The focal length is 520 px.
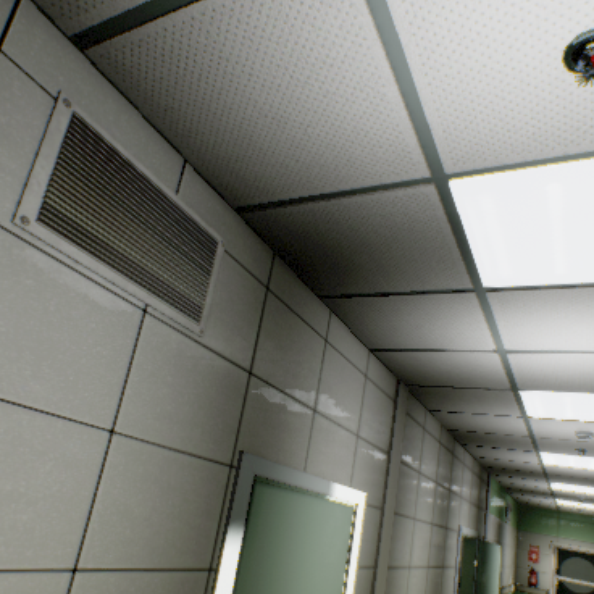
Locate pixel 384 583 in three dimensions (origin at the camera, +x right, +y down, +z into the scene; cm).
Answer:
(77, 254, 434)

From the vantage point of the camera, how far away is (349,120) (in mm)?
1920

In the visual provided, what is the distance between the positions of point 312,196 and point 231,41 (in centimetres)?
82

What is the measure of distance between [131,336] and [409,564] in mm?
4461

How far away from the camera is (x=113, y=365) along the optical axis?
1.87 metres

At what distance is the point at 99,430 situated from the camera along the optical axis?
1793 mm

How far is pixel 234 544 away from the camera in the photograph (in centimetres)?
243

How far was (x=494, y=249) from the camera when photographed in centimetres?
252

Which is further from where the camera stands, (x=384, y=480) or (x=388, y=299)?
(x=384, y=480)

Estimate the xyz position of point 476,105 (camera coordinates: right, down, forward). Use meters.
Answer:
(0.57, -0.60, 1.77)

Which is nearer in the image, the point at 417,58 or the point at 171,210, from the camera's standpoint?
the point at 417,58

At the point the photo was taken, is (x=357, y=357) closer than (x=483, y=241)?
No

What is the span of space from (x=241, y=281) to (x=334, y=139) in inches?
35.8

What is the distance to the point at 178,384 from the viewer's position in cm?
218

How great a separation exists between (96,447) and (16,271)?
0.67 meters

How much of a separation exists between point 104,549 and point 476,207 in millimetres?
2004

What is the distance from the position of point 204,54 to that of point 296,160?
557mm

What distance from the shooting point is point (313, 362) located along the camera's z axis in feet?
11.0

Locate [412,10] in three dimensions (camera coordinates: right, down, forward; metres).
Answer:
(0.31, -0.76, 1.52)

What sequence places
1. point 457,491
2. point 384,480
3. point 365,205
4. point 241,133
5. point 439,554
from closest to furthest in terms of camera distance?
point 241,133 < point 365,205 < point 384,480 < point 439,554 < point 457,491

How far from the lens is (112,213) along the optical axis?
1.90m

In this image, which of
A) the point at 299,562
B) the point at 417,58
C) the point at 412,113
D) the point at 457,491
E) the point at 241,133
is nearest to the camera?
the point at 417,58

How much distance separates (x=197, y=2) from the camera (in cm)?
159
